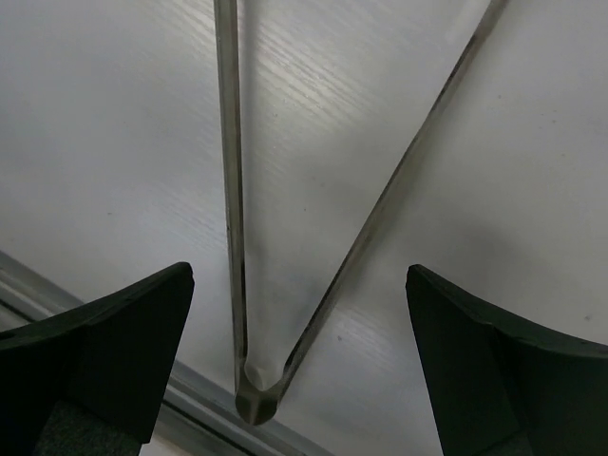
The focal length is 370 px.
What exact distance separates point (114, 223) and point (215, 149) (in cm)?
6.4

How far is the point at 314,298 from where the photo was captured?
0.588ft

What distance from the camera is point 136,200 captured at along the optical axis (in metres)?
0.177

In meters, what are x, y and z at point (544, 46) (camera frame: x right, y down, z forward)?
(0.093, -0.072, 0.148)

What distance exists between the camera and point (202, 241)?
0.586ft

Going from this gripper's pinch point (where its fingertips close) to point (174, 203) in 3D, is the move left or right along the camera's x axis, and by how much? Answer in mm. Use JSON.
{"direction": "left", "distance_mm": 59}

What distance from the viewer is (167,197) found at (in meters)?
0.175

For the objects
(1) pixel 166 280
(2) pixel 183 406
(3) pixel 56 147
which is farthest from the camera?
(2) pixel 183 406

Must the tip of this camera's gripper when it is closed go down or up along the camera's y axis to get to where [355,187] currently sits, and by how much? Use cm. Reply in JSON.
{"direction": "up", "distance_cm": 3.6}

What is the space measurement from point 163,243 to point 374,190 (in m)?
0.104

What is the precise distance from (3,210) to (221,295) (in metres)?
0.118

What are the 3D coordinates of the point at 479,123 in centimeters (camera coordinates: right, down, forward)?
(7.0, -4.3, 15.6)

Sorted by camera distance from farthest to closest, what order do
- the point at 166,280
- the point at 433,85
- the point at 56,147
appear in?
the point at 56,147, the point at 433,85, the point at 166,280

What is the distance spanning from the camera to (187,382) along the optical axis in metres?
0.195

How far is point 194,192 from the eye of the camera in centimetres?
17.4

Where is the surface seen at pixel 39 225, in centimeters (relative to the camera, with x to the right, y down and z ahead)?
(-13.7, 0.0, 18.5)

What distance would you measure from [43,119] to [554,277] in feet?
0.811

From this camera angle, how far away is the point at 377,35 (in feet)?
0.501

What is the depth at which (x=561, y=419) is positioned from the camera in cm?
5.9

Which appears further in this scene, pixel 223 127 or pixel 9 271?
pixel 9 271

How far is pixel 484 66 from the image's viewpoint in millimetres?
151

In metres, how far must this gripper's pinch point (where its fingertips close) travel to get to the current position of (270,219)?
0.035

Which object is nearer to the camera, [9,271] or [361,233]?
[361,233]

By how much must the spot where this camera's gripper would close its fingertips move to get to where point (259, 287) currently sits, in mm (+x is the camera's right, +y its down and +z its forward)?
(-20, 11, 31)

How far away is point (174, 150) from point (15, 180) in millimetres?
84

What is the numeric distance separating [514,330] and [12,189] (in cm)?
22.1
